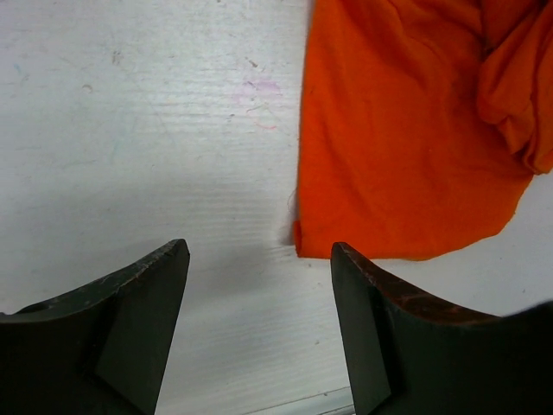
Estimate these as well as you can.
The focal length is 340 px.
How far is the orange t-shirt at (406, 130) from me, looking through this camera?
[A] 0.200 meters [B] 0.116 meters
A
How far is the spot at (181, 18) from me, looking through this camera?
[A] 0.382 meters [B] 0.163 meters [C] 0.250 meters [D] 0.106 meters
B
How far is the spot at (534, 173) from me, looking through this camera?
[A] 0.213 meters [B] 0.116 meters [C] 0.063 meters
A
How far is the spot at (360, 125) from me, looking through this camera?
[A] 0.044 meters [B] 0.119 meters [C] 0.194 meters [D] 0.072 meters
C
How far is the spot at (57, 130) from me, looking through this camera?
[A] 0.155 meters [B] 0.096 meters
A
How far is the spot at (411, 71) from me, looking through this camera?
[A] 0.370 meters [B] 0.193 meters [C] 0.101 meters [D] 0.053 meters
B
